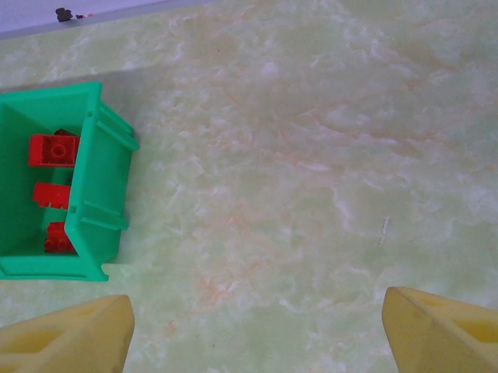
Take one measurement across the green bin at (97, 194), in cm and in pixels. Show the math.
Actual span ~ 18.3 cm
Edges: (69, 85), (69, 279)
Span in the image = 279 - 85 = 194 px
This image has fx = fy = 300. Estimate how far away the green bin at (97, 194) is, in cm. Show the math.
Depth = focal length * actual span / span in the image = 300 * 18.3 / 194 = 28.3 cm
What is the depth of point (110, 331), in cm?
8.1
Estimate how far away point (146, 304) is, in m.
0.290
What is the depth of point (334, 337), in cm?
24.9
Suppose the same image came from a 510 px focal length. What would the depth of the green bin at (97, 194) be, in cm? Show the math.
Depth = focal length * actual span / span in the image = 510 * 18.3 / 194 = 48.1 cm
